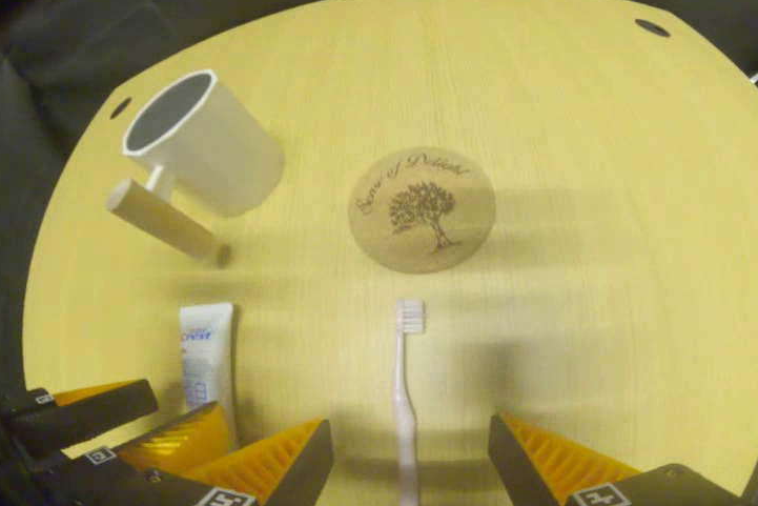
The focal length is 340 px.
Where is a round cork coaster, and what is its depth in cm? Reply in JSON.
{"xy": [420, 206], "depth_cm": 21.4}
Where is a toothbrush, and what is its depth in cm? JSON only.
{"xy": [410, 306], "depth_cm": 19.9}
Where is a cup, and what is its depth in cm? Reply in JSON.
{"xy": [196, 138], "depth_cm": 15.4}
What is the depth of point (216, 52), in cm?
33.2
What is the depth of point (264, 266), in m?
0.22
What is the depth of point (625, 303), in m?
0.18
